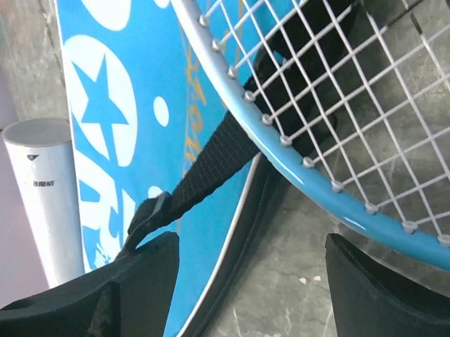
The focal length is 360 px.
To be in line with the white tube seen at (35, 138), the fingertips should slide 0.206 meters left.
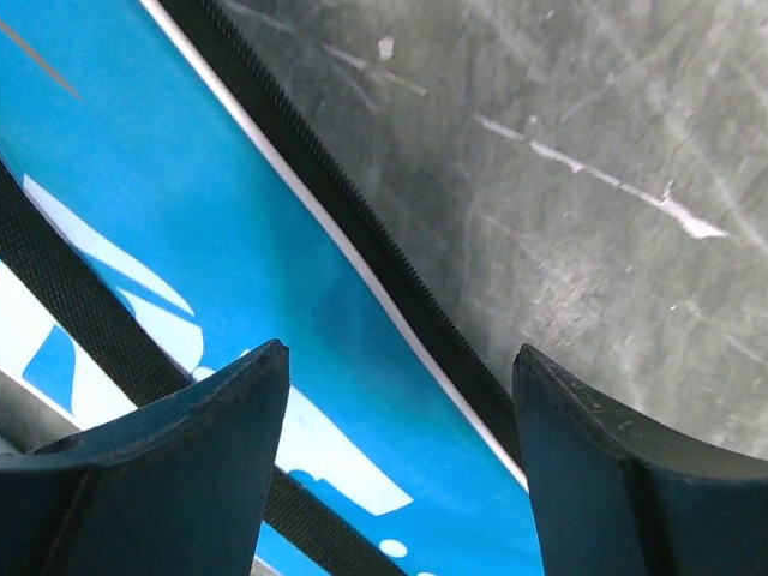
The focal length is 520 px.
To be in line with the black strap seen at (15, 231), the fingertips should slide 0.143 meters left.
